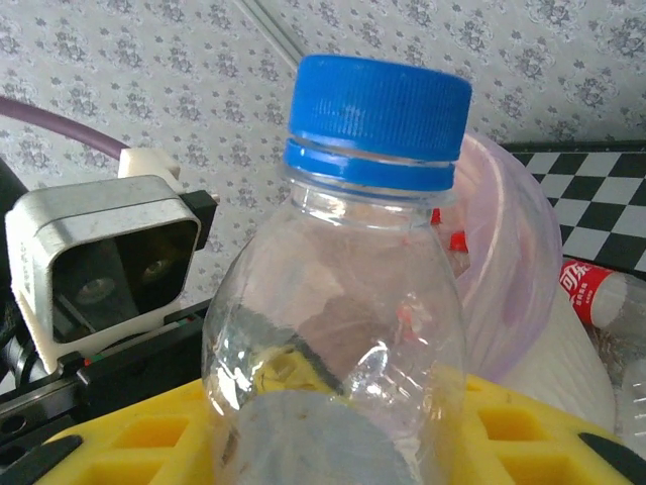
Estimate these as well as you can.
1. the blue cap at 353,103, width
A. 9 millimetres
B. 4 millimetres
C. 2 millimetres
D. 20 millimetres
D
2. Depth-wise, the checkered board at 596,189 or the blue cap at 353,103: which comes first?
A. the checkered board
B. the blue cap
B
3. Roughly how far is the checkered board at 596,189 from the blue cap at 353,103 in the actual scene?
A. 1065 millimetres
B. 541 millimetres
B
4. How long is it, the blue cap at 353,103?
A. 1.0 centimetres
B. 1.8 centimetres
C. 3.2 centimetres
C
